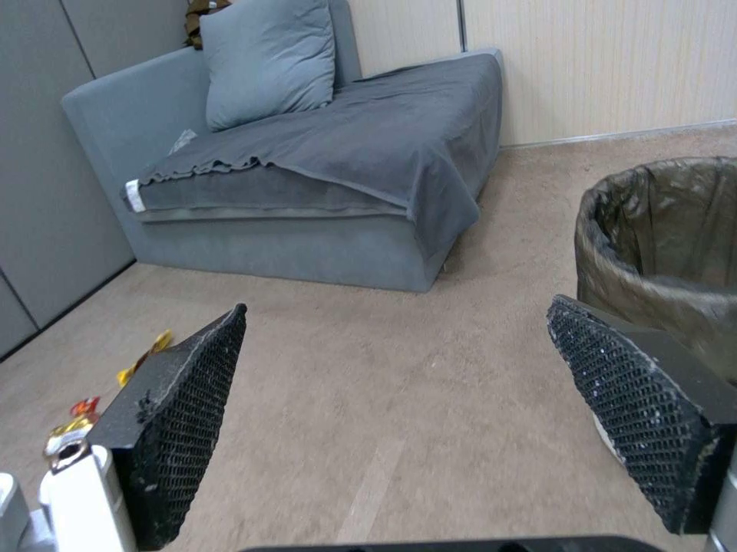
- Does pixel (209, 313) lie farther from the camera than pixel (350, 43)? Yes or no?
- No
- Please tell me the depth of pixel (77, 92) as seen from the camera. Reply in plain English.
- The distance between the camera and pixel (77, 92) comes out to 1.29 meters.
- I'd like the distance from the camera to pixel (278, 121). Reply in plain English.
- In camera coordinates, pixel (278, 121) has a depth of 1.28 meters.
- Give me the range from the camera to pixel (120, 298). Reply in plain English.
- Seen from the camera, pixel (120, 298) lies at a depth of 1.34 meters.
